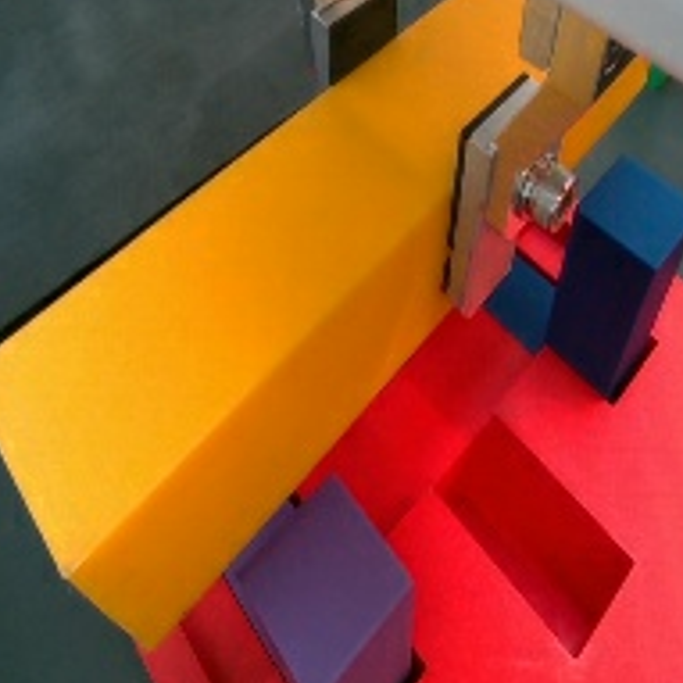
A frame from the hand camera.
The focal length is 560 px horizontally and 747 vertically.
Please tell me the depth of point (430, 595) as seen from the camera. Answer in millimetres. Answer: 182 mm
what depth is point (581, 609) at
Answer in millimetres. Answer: 218 mm
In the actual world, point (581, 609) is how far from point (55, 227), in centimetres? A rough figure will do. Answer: 31 cm
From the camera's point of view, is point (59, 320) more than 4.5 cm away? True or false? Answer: True
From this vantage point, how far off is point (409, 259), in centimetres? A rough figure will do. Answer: 11 cm
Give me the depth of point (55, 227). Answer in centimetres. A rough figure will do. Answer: 33 cm
